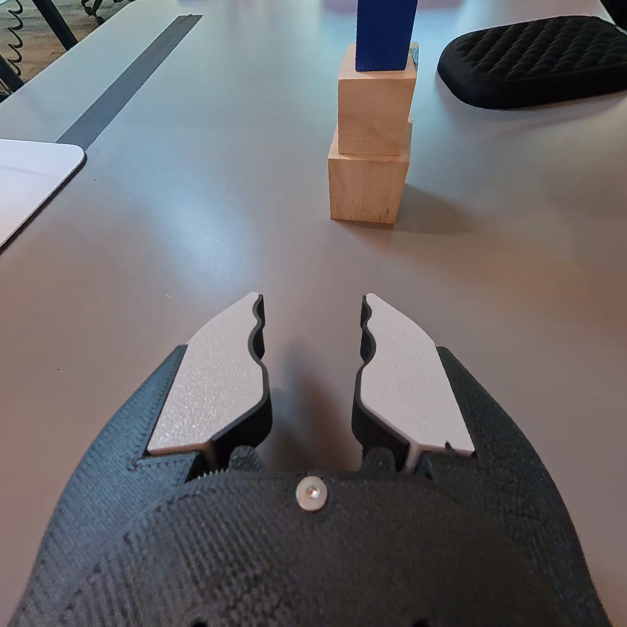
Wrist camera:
Operator: What's the camera depth reading for the spot at [321, 606]? In centimetres, please.
Robot: About 3.8cm.
Operator: Can you tell how far the spot at [272, 385] is from the camera? In centimetres, please.
Robot: Maybe 15.7cm.
Operator: In this picture, how far from the camera is the four-cube tower at [371, 135]? In centimetres, please.
Robot: Approximately 15.6cm.
Operator: dist the spot at [18, 416] to the four-cube tower at [371, 135]? In centimetres, please.
Robot: It comes to 27.2cm.
